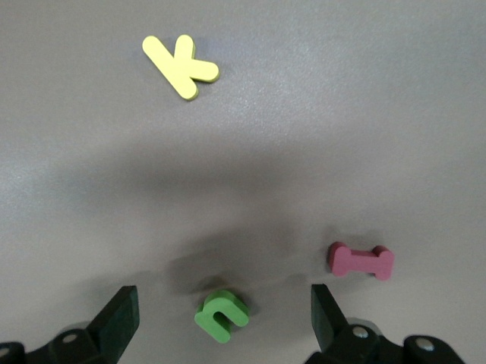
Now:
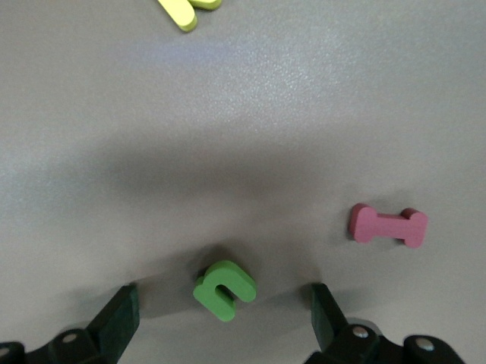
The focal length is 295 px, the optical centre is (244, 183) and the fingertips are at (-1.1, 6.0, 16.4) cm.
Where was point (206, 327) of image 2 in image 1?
[205, 348]
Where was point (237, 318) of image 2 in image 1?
[232, 340]
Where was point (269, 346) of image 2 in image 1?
out of view
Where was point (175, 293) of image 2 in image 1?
[176, 313]
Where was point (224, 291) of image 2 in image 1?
[221, 318]
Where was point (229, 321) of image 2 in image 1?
[225, 343]
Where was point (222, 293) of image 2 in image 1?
[219, 320]
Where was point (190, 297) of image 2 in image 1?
[191, 320]
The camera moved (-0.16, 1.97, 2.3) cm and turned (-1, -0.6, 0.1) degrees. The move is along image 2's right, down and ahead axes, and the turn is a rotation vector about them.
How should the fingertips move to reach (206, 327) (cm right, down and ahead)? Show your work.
Same point in image 1: (205, 348)
Lens distortion: small
Without the rotation = (205, 348) rotated by (1, 0.6, -0.1) degrees = (209, 341)
Shift in y = 341 - 327 = 14 px
Pixels from centre = 341 - 183 = 158 px
Depth = (focal length * move down - pixels from centre * move ahead) / shift = (295 * 1.97 - 158 * 2.3) / 14 = (581.15 - 363.4) / 14 = 217.75 / 14 = 15.6 cm
Right of the camera = (x - centre x) * depth / focal length = (206 - 244) * 15.6 / 295 = -2.0 cm
Down from the camera = (y - centre y) * depth / focal length = (327 - 183) * 15.6 / 295 = 7.6 cm
Offset = (right, down, depth) - fingertips = (-2.0, 7.6, 15.6) - (-1.1, 6.0, 16.4) = (-0.9, 1.6, -0.8) cm
Would the fingertips close on that exact spot? maybe
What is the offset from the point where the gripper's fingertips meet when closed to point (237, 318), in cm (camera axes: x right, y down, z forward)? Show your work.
Same point in image 1: (232, 340)
Lens distortion: small, but there's too little parallax to triangulate reliably
Depth by eye ≈ 14.7 cm
Right of the camera = (x - centre x) * depth / focal length = (237 - 244) * 14.7 / 295 = -0.3 cm
Down from the camera = (y - centre y) * depth / focal length = (318 - 183) * 14.7 / 295 = 6.7 cm
Offset = (right, down, depth) - fingertips = (-0.3, 6.7, 14.7) - (-1.1, 6.0, 16.4) = (0.8, 0.7, -1.7) cm
Would the fingertips close on that exact spot? yes
